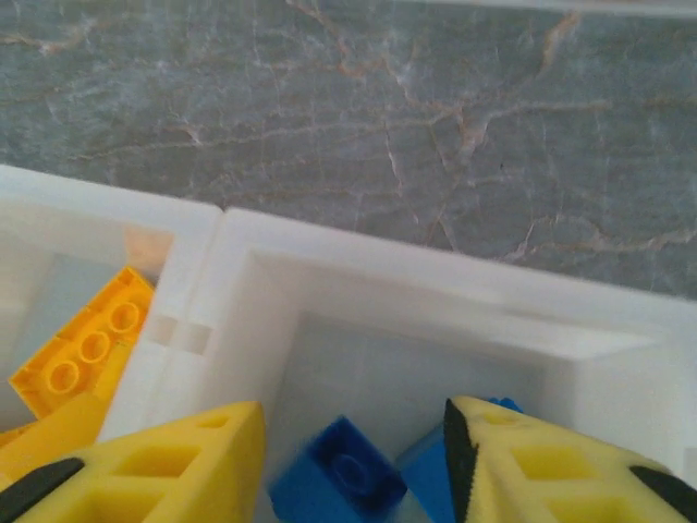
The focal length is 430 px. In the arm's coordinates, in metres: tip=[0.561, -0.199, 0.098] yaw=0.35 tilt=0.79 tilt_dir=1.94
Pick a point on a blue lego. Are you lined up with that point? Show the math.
Blue lego: pixel (340, 482)
Spot straight below the gripper: (354, 418)
Gap right in the image ≈ -0.004 m
Gap up in the image ≈ -0.018 m
Image right, in the arm's axes = (cos(yaw), sin(yaw)) = (cos(0.35), sin(0.35)) = (0.939, 0.343)
Image up, in the arm's axes = (-sin(yaw), cos(yaw)) = (-0.343, 0.939)
Move = gap right * image right + gap up * image up = -0.004 * (0.939, 0.343) + (-0.018) * (-0.343, 0.939) = (0.002, -0.018) m
Target = tip + move = (0.561, -0.199) + (0.002, -0.018) = (0.563, -0.217) m
Length of the move = sqrt(0.002^2 + (-0.018)^2) = 0.018 m
Lined up (within 0.02 m)? 0.018 < 0.02, so yes
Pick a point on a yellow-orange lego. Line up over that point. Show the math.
Yellow-orange lego: pixel (85, 356)
Spot straight below the gripper: (354, 418)
Gap right in the image ≈ -0.107 m
Gap up in the image ≈ 0.024 m
Image right, in the arm's axes = (cos(yaw), sin(yaw)) = (cos(0.35), sin(0.35)) = (0.939, 0.343)
Image up, in the arm's axes = (-sin(yaw), cos(yaw)) = (-0.343, 0.939)
Move = gap right * image right + gap up * image up = -0.107 * (0.939, 0.343) + 0.024 * (-0.343, 0.939) = (-0.109, -0.014) m
Target = tip + move = (0.561, -0.199) + (-0.109, -0.014) = (0.452, -0.213) m
Length of the move = sqrt((-0.109)^2 + (-0.014)^2) = 0.110 m
Lined up before the move (within 0.02 m)? 0.110 >= 0.02, so no
